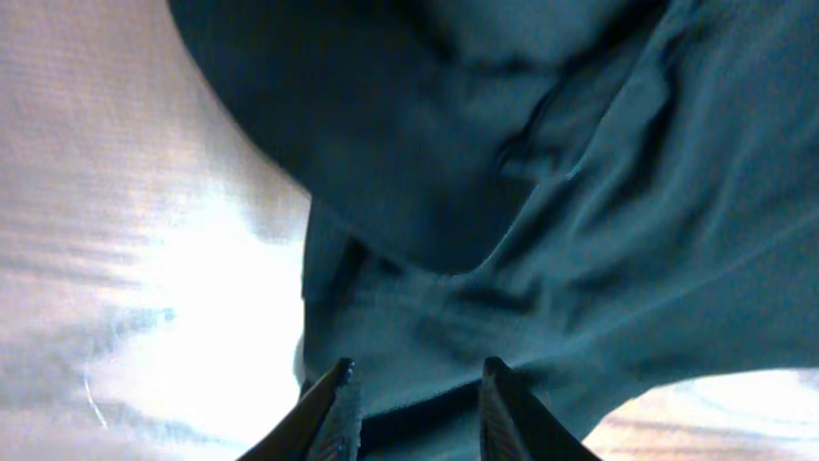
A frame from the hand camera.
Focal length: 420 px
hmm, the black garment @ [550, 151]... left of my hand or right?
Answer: right
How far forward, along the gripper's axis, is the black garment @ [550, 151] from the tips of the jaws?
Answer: roughly 9 centimeters
